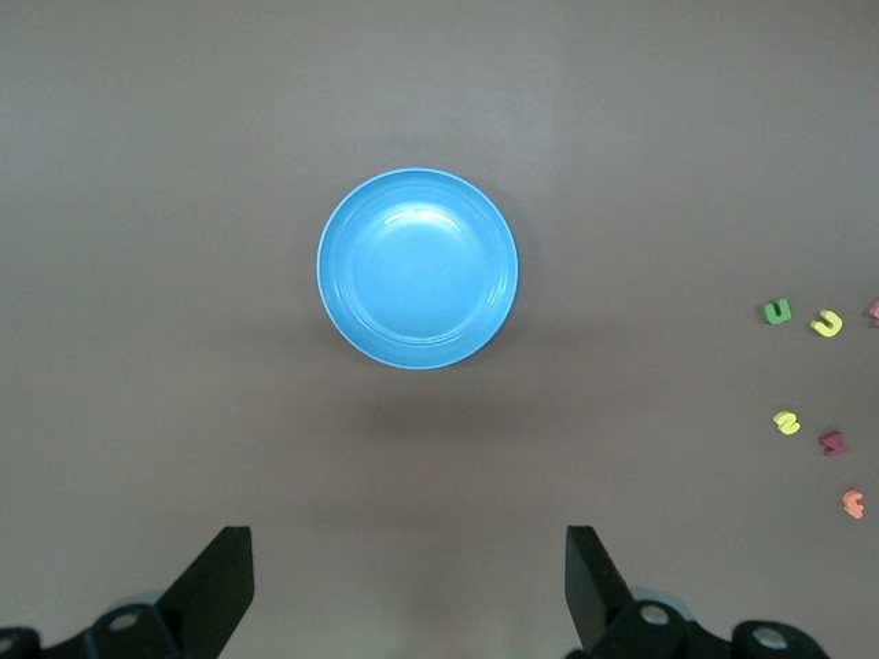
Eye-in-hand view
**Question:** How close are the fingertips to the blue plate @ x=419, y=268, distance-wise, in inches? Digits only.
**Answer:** 15.8

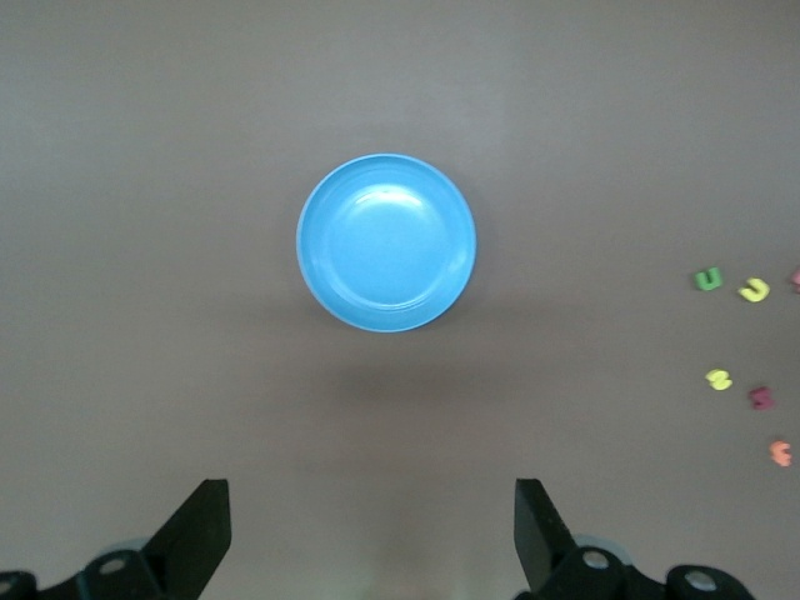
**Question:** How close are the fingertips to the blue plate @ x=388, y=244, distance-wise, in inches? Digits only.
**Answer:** 16.3

